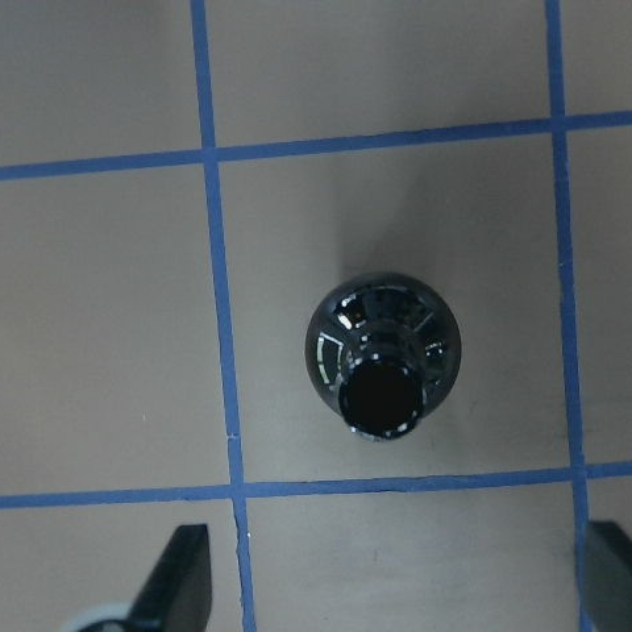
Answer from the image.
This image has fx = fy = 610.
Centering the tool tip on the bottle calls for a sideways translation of 0.2 centimeters left.
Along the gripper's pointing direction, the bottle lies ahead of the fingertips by 2.1 centimeters.
